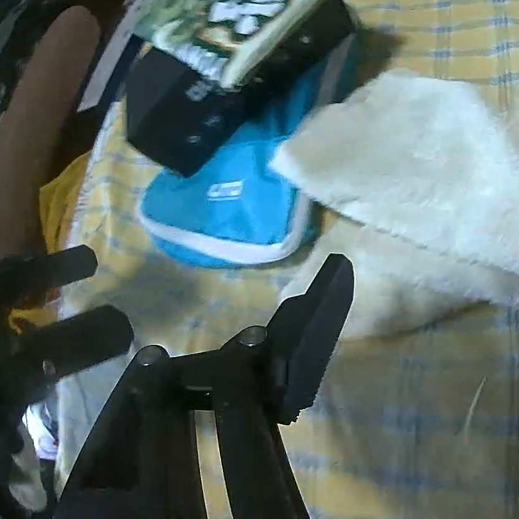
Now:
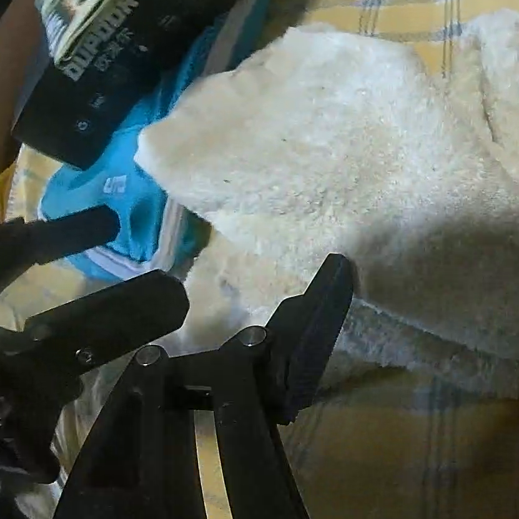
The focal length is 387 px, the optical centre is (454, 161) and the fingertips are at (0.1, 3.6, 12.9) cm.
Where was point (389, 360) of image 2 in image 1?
[478, 296]
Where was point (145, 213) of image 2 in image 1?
[271, 208]
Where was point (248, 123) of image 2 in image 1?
[368, 142]
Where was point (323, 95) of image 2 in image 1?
[422, 123]
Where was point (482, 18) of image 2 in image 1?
out of view
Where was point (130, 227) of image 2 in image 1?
[253, 219]
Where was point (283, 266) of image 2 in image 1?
[407, 235]
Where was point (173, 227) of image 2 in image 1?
[302, 217]
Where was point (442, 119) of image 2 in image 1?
[509, 140]
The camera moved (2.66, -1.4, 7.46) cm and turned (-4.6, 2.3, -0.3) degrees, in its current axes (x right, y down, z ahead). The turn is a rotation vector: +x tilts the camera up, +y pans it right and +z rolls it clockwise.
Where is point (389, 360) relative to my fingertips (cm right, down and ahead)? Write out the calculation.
In image 1: (478, 296)
Lens distortion: too large to triangulate
Depth ≈ 11.3 cm
Right of the camera ≈ -2.1 cm
Down from the camera ≈ 6.5 cm
Offset = (right, down, depth) - fingertips = (-2.1, 6.5, 11.3) - (0.1, 3.6, 12.9) = (-2.2, 2.9, -1.6) cm
Between the fingers? no
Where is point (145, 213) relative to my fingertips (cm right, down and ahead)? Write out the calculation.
In image 1: (271, 208)
Lens distortion: too large to triangulate
Depth ≈ 13.6 cm
Right of the camera ≈ -14.3 cm
Down from the camera ≈ 2.4 cm
Offset = (right, down, depth) - fingertips = (-14.3, 2.4, 13.6) - (0.1, 3.6, 12.9) = (-14.4, -1.2, 0.7) cm
Between the fingers? no
